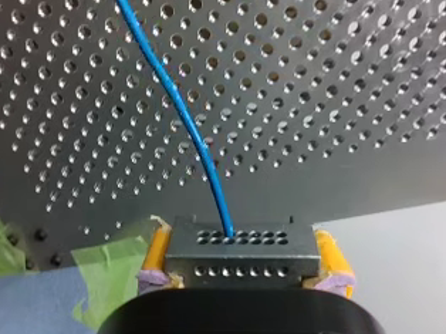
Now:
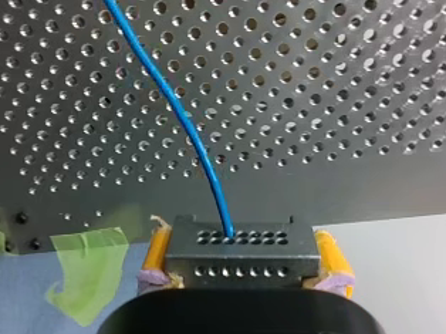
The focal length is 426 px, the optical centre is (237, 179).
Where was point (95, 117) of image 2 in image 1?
[108, 127]
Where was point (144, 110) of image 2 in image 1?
[157, 116]
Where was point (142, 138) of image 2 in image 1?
[158, 145]
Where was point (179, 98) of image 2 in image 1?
[192, 102]
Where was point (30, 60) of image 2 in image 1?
[37, 75]
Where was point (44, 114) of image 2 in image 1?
[56, 129]
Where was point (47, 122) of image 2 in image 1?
[60, 137]
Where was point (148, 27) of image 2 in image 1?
[156, 32]
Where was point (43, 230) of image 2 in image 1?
[62, 246]
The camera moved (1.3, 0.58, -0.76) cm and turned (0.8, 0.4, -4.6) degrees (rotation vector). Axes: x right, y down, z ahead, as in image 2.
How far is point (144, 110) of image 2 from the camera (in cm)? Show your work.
Match in image 1: (157, 116)
Lens distortion: small
With the camera's turn undone = (157, 116) rotated by (-0.8, -0.4, 4.6) degrees = (159, 116)
Shift in x = 159 - 144 = 15 px
Pixels from centre = 159 - 237 = -78 px
Depth = (focal length × move right - pixels from centre × move ahead) / shift = (426 × 1.3 - (-78) × (-0.76)) / 15 = (553.8 - 59.28) / 15 = 494.52 / 15 = 33.0 cm
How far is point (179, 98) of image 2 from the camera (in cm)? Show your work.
Match in image 1: (192, 102)
Lens distortion: small
With the camera's turn undone = (192, 102) rotated by (-0.8, -0.4, 4.6) degrees = (195, 105)
Shift in x = 195 - 179 = 16 px
Pixels from centre = 195 - 237 = -42 px
Depth = (focal length × move right - pixels from centre × move ahead) / shift = (426 × 1.3 - (-42) × (-0.76)) / 16 = (553.8 - 31.92) / 16 = 521.88 / 16 = 32.6 cm
